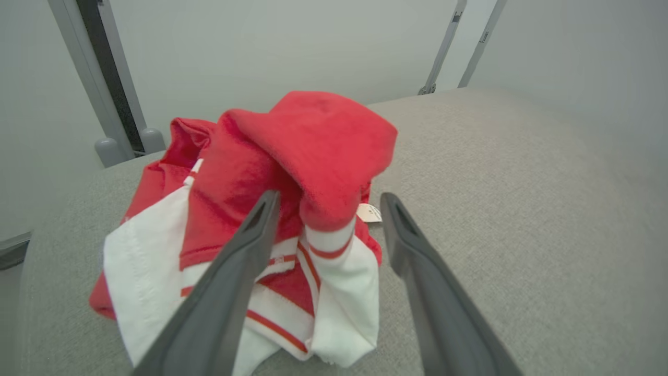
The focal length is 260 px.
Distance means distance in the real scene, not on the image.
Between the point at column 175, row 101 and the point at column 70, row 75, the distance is 17 centimeters.
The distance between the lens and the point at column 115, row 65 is 43 centimeters.
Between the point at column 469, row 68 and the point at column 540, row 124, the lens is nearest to the point at column 540, row 124.
